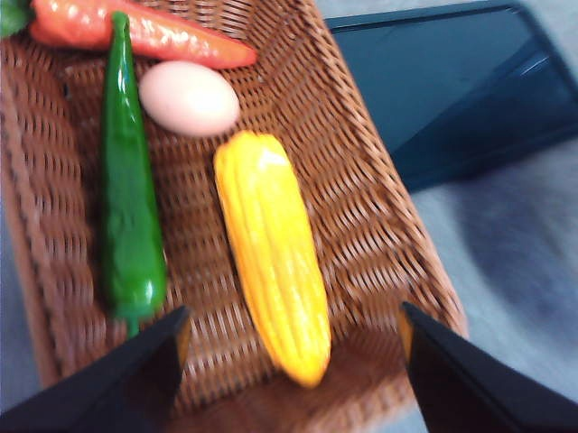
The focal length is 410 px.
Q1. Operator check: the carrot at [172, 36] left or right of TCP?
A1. Left, I think.

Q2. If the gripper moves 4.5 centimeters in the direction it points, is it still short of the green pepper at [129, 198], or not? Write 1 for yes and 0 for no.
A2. 1

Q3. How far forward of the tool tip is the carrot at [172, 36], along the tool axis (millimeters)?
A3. 172 millimeters in the pointing direction.

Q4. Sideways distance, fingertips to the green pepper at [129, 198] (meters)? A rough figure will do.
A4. 0.09 meters to the left or so.

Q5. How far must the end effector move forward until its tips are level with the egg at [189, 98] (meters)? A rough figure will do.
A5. 0.15 meters forward.

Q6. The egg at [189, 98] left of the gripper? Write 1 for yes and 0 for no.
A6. 1

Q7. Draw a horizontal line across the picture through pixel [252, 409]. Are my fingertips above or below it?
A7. In the picture, the fingertips are above pixel [252, 409].

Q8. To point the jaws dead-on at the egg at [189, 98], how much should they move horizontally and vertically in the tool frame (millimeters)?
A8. The gripper should go 64 millimeters to the left and 52 millimeters up.

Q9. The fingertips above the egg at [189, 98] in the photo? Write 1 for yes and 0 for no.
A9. 0.

